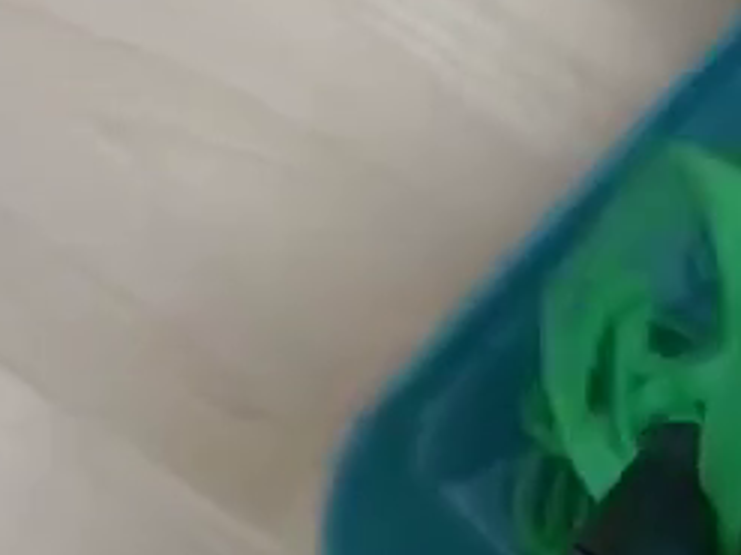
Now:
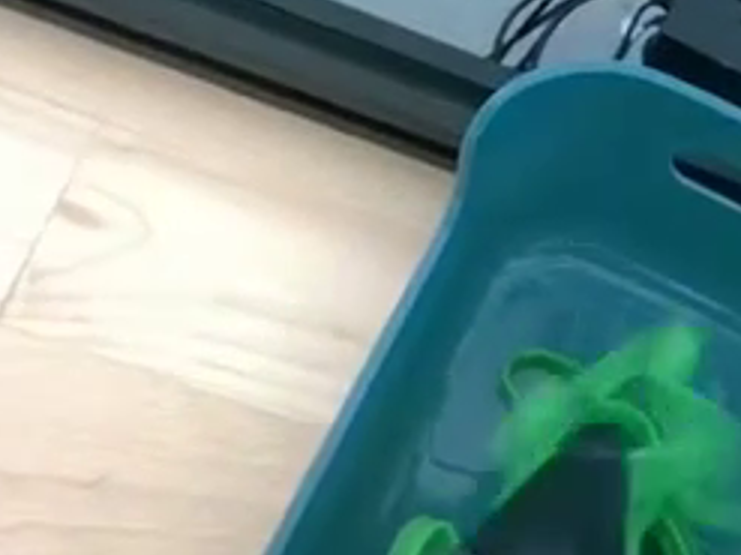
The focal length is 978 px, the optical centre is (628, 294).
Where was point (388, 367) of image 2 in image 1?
[645, 133]
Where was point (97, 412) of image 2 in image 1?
[344, 72]
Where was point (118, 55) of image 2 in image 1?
out of view
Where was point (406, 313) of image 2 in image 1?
[683, 90]
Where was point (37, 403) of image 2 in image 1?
[293, 45]
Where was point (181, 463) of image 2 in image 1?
[407, 147]
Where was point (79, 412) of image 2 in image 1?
[328, 67]
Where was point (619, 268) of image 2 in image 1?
out of view
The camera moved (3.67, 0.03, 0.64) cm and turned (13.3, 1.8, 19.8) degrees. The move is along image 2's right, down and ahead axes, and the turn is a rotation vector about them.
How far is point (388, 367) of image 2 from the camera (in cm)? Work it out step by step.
In image 1: (645, 133)
Lens distortion: small
Corrected for the turn = (645, 133) rotated by (-13.3, -1.8, -19.8) degrees = (599, 366)
Shift in x = 599 − 388 = 211 px
Pixels from centre = 599 − 628 = -29 px
Depth = (focal length × move right − pixels from centre × move ahead) ÷ shift = (978 × 3.67 − (-29) × 0.64) ÷ 211 = (3589.26 − (-18.56)) ÷ 211 = 3607.82 ÷ 211 = 17.1 cm
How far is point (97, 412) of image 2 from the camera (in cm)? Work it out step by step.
In image 1: (344, 72)
Lens distortion: small
Corrected for the turn = (344, 72) rotated by (-13.3, -1.8, -19.8) degrees = (295, 411)
Shift in x = 295 − 97 = 198 px
Pixels from centre = 295 − 628 = -333 px
Depth = (focal length × move right − pixels from centre × move ahead) ÷ shift = (978 × 3.67 − (-333) × 0.64) ÷ 198 = (3589.26 − (-213.12)) ÷ 198 = 3802.38 ÷ 198 = 19.2 cm
